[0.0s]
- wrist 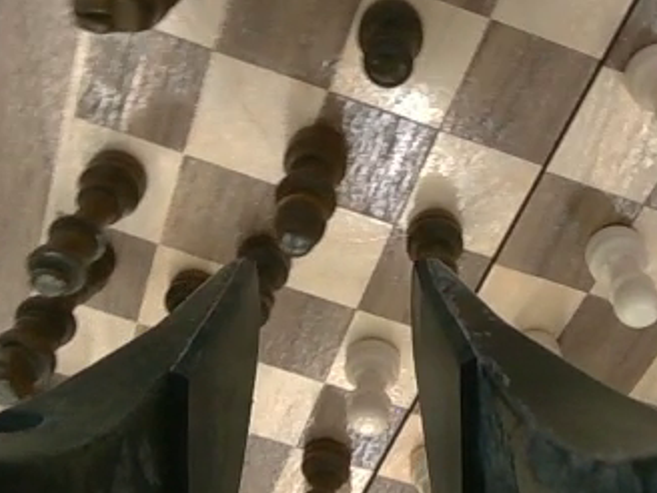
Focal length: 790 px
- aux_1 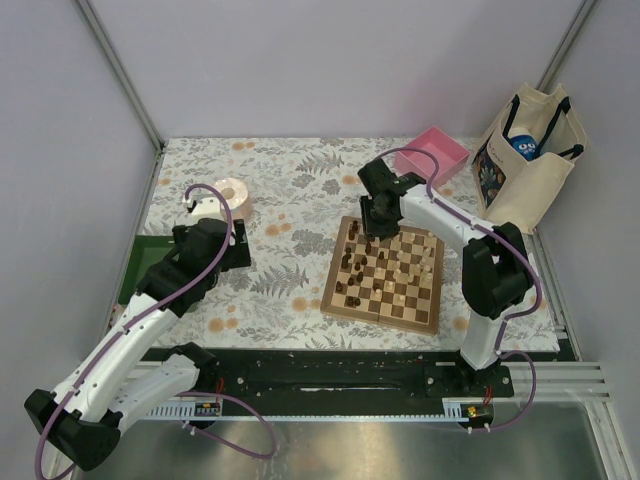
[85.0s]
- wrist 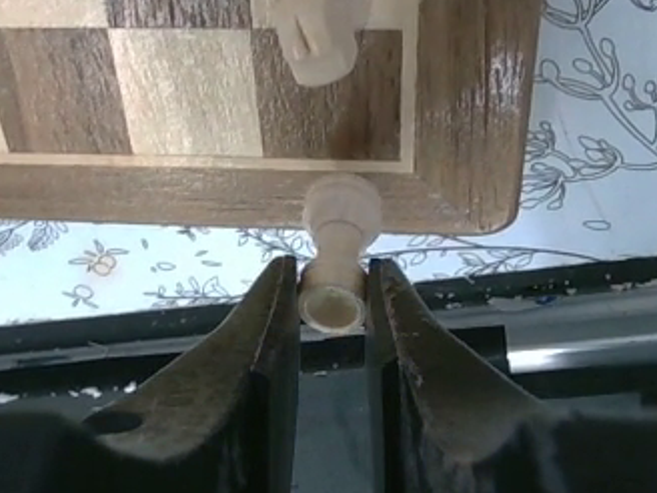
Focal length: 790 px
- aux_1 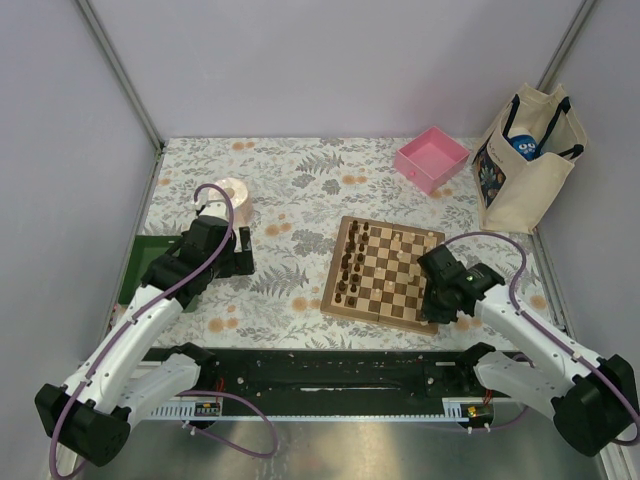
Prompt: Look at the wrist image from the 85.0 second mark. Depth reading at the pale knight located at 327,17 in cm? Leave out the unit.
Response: 11.5

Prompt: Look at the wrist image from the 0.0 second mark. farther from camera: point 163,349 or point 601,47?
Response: point 601,47

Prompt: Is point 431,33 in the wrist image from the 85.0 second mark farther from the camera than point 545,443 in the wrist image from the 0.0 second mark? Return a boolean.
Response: true

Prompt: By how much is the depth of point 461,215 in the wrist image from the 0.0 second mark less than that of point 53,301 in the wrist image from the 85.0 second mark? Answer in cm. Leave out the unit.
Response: 4.0

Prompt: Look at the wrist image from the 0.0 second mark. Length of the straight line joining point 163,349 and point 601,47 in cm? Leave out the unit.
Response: 13.1

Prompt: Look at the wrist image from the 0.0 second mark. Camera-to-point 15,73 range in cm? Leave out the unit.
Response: 19.8

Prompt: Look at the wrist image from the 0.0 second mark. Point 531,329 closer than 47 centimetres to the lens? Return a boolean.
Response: true

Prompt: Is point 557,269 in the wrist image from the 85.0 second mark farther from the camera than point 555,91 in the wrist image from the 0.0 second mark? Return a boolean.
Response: true

